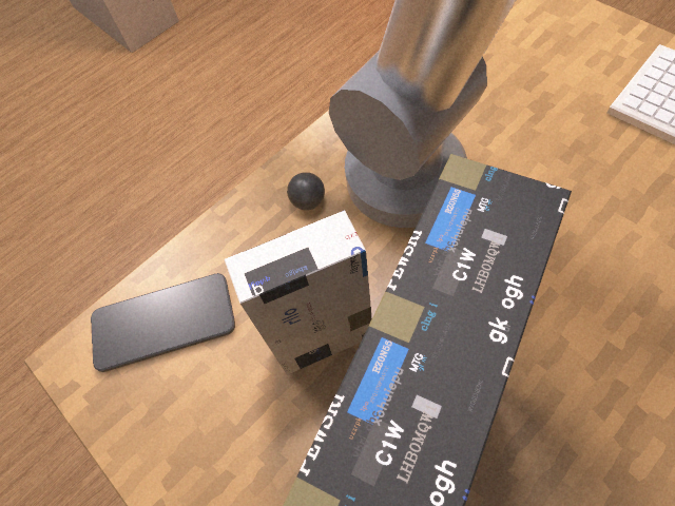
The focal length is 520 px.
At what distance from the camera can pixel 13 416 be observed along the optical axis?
45.37 inches

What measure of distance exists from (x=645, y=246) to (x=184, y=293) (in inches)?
19.22

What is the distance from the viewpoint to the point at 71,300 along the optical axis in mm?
1279

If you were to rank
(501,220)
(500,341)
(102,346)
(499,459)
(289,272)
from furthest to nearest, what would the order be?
(102,346)
(499,459)
(289,272)
(501,220)
(500,341)

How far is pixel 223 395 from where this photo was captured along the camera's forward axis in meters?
0.505

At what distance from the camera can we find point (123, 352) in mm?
527

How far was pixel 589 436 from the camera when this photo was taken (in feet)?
1.502

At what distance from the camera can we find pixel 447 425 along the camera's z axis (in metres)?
0.196

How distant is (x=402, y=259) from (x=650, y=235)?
434 millimetres

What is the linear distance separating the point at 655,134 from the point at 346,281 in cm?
44.9

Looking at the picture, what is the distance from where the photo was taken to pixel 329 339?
18.72 inches

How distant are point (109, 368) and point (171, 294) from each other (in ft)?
0.310

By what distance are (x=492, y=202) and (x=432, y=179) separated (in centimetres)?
32.6

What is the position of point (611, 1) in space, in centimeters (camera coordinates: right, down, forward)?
(85.2, -78.3, 161.1)

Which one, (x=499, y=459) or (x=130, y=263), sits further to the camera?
(x=130, y=263)

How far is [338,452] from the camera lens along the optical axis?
0.195m

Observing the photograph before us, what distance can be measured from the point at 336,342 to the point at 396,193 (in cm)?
17.5

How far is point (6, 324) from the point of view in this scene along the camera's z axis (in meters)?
1.265

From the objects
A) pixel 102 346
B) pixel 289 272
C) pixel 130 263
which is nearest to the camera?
pixel 289 272

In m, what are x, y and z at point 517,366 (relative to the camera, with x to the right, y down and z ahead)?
(0.171, 0.108, 0.493)

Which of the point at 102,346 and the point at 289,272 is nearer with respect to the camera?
the point at 289,272

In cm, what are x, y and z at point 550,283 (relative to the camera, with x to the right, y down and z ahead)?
(21.7, 3.1, 53.0)

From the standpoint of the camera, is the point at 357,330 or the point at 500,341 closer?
the point at 500,341
